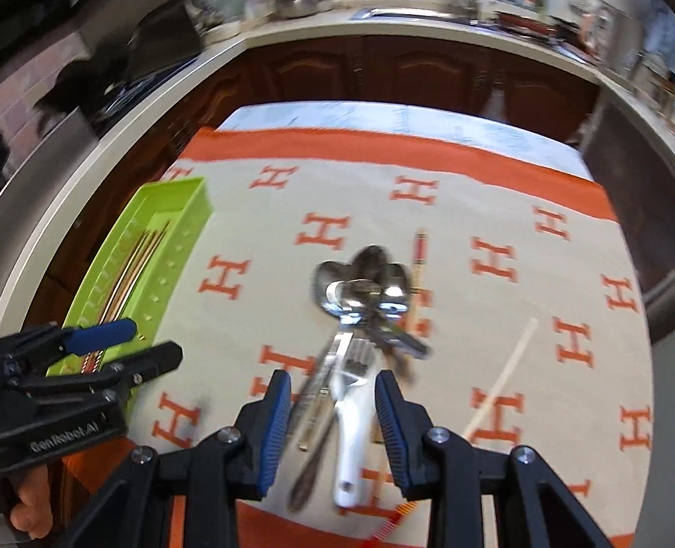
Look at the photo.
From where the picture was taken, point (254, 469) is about 6.4 cm away.
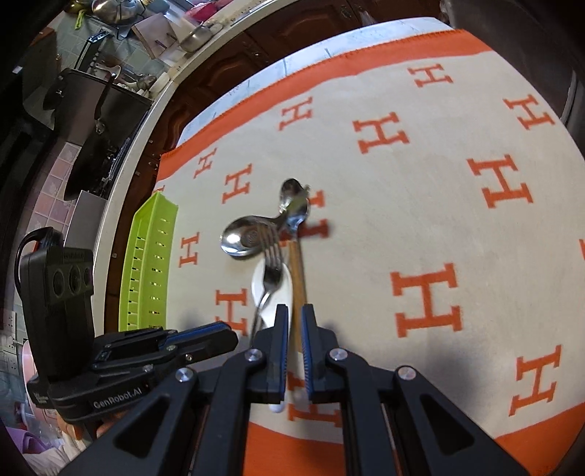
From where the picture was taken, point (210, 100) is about 73.6 cm away.
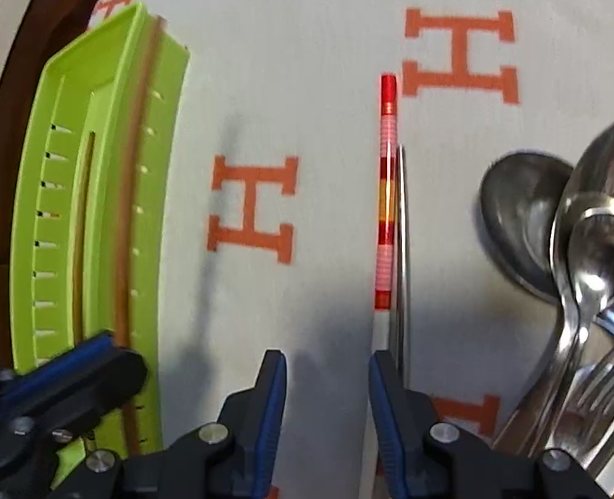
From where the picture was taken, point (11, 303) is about 19.5 cm away.
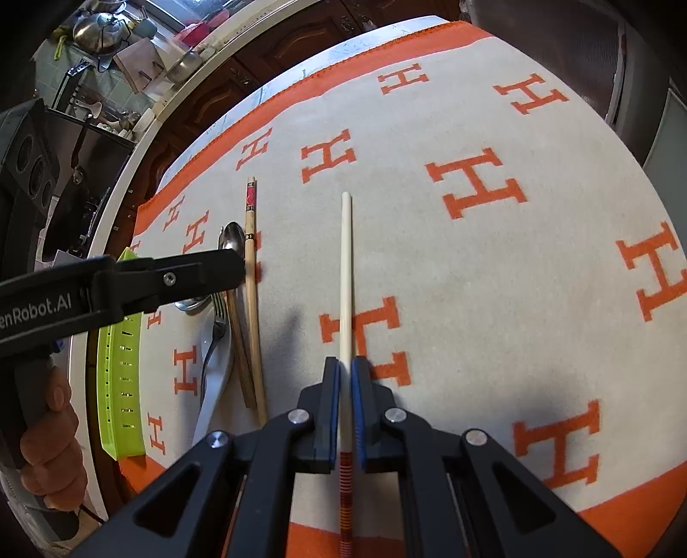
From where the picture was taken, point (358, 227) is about 15.2 cm away.
